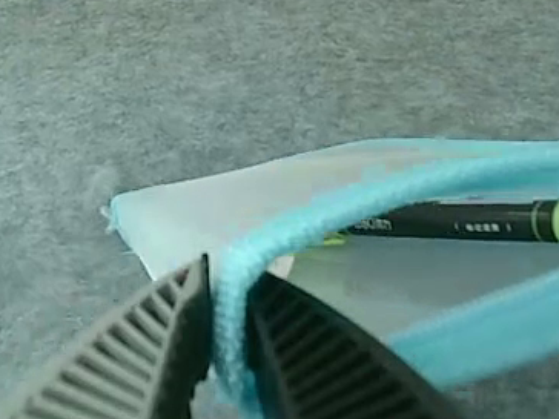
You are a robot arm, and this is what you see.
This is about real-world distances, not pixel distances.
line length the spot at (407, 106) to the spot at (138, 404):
24.8 cm
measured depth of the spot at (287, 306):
11.4 cm
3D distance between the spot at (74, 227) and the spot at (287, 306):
20.1 cm
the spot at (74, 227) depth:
29.4 cm
